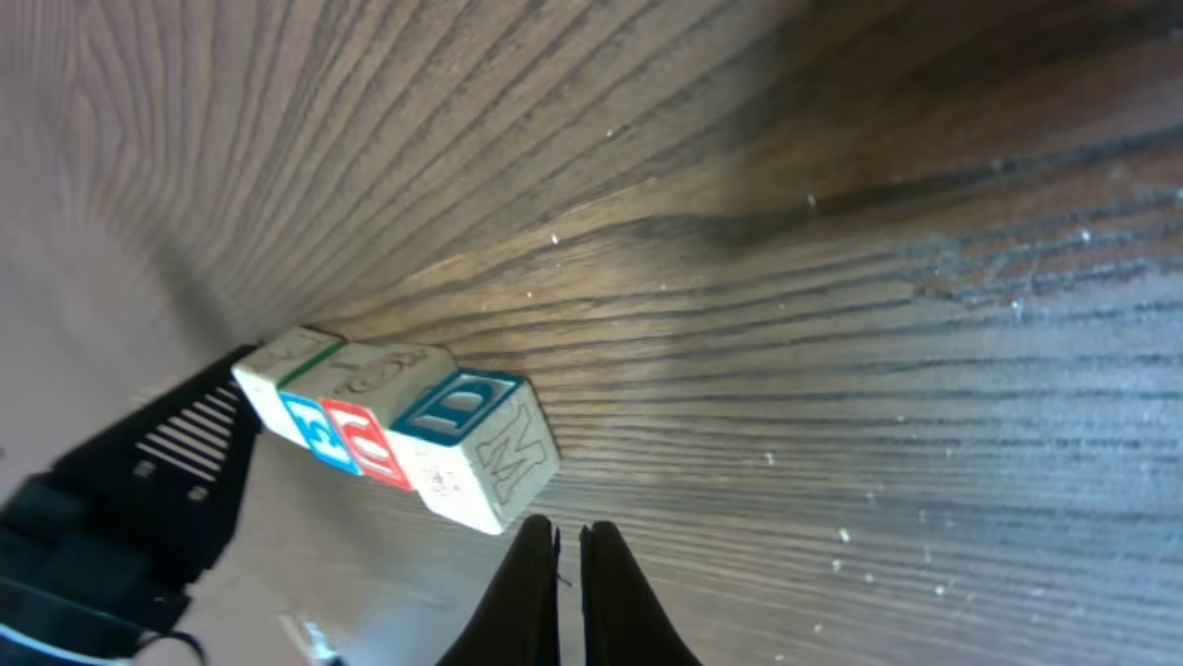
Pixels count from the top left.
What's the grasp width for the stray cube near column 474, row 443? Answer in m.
0.042
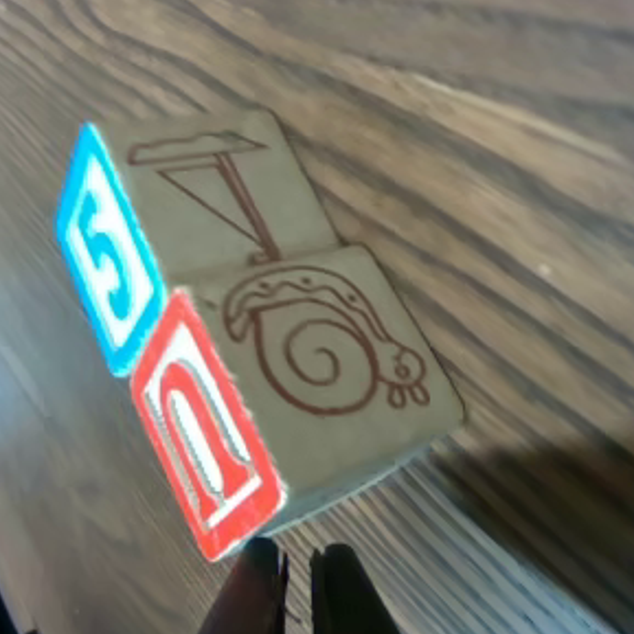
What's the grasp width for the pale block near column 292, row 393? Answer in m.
0.040
